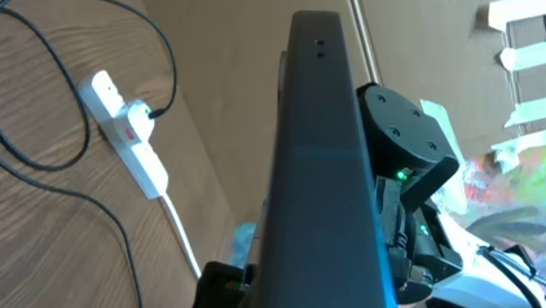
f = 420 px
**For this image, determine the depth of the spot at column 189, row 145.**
The spot at column 189, row 145 sits about 92 centimeters away.

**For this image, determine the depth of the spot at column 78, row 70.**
The spot at column 78, row 70 sits about 57 centimeters away.

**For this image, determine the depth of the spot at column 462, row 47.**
The spot at column 462, row 47 sits about 92 centimeters away.

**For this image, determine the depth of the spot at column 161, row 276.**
The spot at column 161, row 276 sits about 63 centimeters away.

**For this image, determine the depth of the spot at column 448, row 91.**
The spot at column 448, row 91 sits about 96 centimeters away.

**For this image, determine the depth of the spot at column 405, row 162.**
The spot at column 405, row 162 sits about 21 centimeters away.

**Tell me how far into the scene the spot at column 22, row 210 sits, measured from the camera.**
The depth is 41 centimeters.

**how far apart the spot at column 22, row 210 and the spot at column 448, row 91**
Around 87 centimeters, point to point.

